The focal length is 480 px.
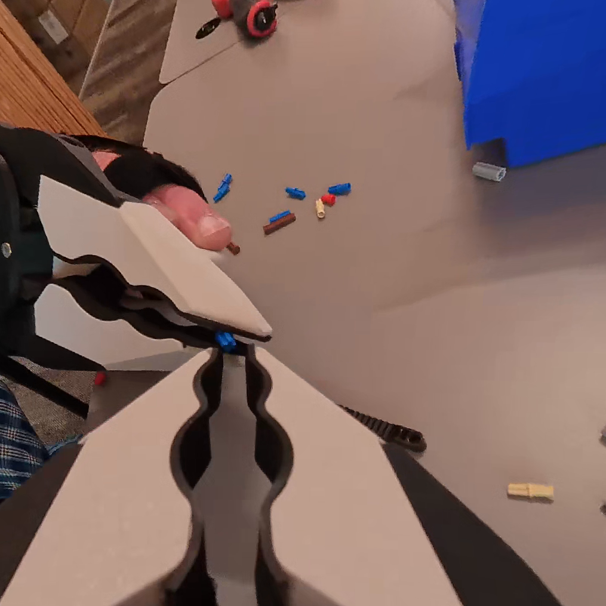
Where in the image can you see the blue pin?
(223, 340)

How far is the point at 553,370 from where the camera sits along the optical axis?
0.228 m

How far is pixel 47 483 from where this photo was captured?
7.4 cm

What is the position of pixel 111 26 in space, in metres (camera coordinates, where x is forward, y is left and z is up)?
(3.621, 1.369, 1.852)

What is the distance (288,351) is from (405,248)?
91 mm

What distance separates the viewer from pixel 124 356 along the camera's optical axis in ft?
0.552

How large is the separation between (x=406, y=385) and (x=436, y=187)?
13.4 centimetres

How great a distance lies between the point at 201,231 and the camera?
0.653ft

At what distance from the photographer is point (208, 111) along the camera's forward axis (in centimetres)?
50.9

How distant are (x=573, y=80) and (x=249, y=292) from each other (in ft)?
0.638

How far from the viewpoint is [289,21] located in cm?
54.0

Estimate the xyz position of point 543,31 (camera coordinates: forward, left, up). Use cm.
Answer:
(24.3, -9.5, 10.6)

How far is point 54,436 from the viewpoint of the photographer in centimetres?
143.7

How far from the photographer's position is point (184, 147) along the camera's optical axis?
1.610 ft
